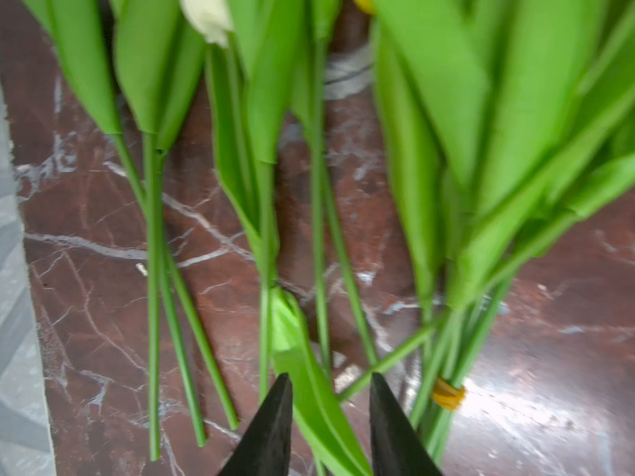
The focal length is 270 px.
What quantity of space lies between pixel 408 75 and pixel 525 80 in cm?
3.3

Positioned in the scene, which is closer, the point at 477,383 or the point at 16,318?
the point at 477,383

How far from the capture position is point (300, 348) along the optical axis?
0.424 feet

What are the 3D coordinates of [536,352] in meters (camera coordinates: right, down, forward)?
(0.101, 0.050, 0.118)

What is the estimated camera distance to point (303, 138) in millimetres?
131

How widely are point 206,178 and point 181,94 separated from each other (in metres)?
0.04

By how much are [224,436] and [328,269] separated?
128 millimetres

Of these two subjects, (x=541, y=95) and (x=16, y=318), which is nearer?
(x=541, y=95)

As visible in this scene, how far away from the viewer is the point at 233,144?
0.12 m

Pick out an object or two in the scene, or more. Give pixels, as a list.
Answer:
- orange band [448, 395]

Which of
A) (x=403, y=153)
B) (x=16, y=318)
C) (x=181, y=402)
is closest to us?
(x=403, y=153)

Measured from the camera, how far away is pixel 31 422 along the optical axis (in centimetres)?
27.6

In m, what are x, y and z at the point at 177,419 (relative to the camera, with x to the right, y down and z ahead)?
(-0.093, 0.113, 0.183)

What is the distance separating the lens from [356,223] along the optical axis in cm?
13.0

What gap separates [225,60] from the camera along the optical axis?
0.12 m

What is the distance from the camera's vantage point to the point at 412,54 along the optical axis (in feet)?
0.27

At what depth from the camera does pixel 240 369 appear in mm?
163

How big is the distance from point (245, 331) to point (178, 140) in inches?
4.23
